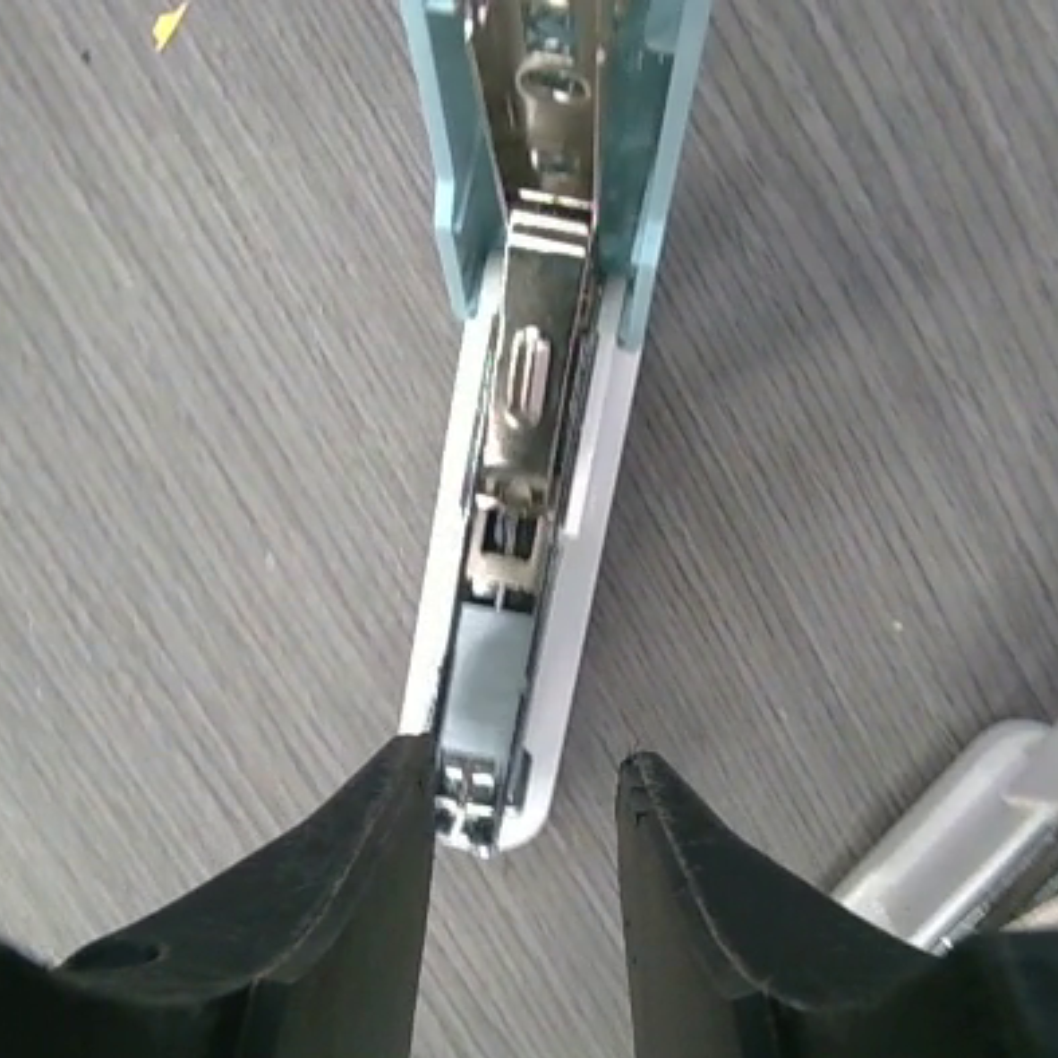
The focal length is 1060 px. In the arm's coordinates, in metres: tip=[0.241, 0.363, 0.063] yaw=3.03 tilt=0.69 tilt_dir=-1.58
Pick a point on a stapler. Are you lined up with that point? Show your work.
Stapler: at (557, 100)
Going straight down, the gripper lands at: (538, 719)
Offset right in the picture ≈ 0.006 m
Offset up in the picture ≈ 0.083 m
Picture right, in the arm's axes = (cos(yaw), sin(yaw)) = (cos(3.03), sin(3.03)) = (-0.994, 0.111)
Picture up, in the arm's axes = (-sin(yaw), cos(yaw)) = (-0.111, -0.994)
Move = offset right × picture right + offset up × picture up = 0.006 × (-0.994, 0.111) + 0.083 × (-0.111, -0.994) = (-0.015, -0.082) m
Target = tip + move = (0.241, 0.363) + (-0.015, -0.082) = (0.226, 0.281) m
Length of the move = √((-0.015)² + (-0.082)²) = 0.083 m
Lined up (within 0.02 m)? 0.083 ≥ 0.02, so no
